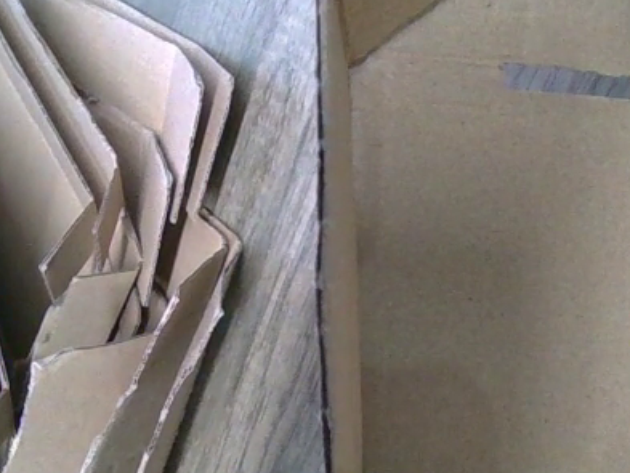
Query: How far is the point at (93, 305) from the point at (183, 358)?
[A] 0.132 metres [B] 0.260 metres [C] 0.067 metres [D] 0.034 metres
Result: [C] 0.067 metres
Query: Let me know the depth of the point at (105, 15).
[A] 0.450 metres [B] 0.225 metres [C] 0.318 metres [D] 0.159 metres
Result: [C] 0.318 metres
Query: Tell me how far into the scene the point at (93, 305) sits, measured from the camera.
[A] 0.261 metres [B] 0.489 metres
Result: [A] 0.261 metres
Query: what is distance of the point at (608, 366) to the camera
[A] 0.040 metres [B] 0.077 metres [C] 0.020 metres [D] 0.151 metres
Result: [D] 0.151 metres
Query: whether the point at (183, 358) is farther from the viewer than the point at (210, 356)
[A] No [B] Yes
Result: [A] No
